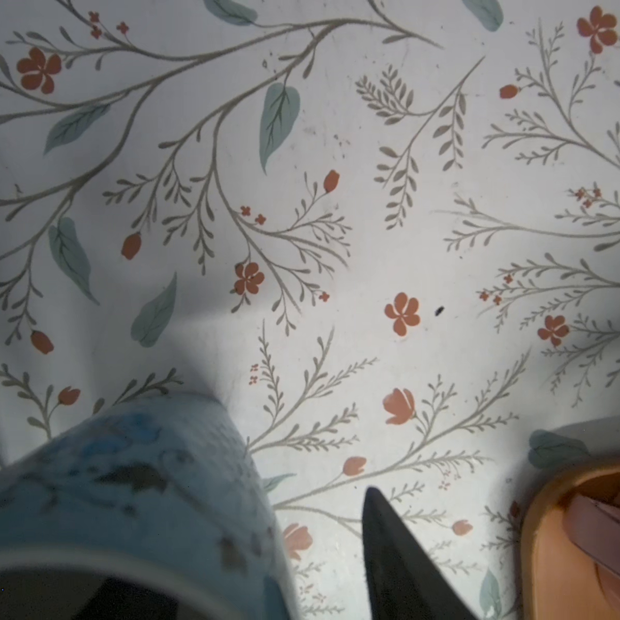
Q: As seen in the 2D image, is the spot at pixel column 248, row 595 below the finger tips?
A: Yes.
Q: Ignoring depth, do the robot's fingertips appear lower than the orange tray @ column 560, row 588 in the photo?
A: No.
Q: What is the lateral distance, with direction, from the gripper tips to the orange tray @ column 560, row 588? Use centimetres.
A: Something like 14.1 centimetres right.
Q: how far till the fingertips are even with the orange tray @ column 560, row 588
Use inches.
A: About 1.2 inches.
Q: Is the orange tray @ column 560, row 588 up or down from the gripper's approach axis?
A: The gripper should go down.
